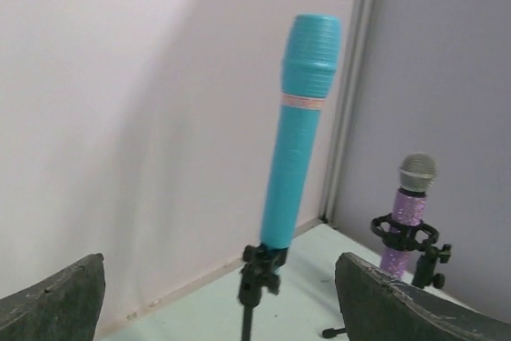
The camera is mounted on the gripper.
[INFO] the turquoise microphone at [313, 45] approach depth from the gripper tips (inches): 8.3
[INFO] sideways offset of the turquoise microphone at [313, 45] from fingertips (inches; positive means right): +2.8
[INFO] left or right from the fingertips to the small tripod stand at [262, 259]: right
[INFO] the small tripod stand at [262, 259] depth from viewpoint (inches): 14.0
